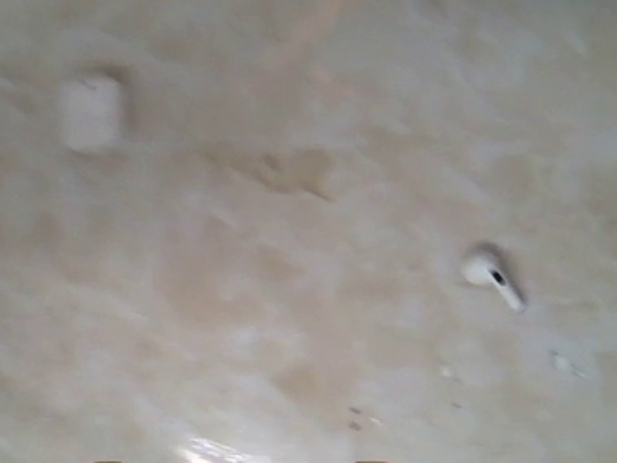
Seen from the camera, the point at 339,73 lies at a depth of 33.9 centimetres.
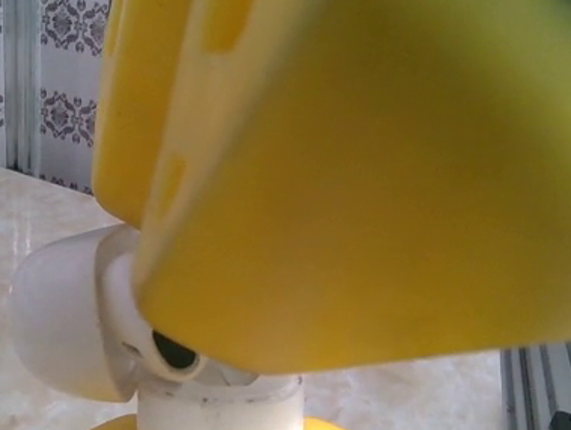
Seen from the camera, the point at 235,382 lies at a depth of 6.6 centimetres.
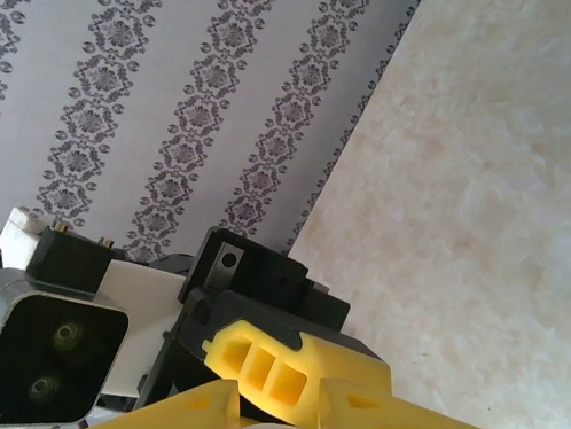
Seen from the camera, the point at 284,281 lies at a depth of 18.8 centimetres.
